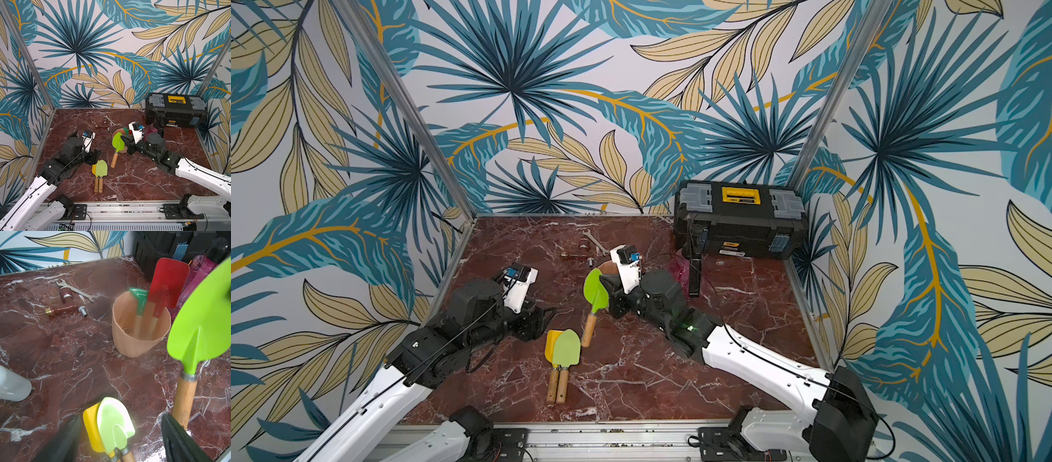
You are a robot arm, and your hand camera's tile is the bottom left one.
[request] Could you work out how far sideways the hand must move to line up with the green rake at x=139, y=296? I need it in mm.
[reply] 48 to the right
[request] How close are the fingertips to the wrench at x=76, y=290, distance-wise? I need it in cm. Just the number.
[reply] 44.6
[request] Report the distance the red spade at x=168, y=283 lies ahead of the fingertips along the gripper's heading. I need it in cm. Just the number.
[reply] 24.2
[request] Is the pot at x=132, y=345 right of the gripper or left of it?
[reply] right
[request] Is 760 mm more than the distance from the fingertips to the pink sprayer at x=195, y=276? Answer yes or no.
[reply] Yes
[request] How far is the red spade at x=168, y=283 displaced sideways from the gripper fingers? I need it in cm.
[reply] 10.3 to the right
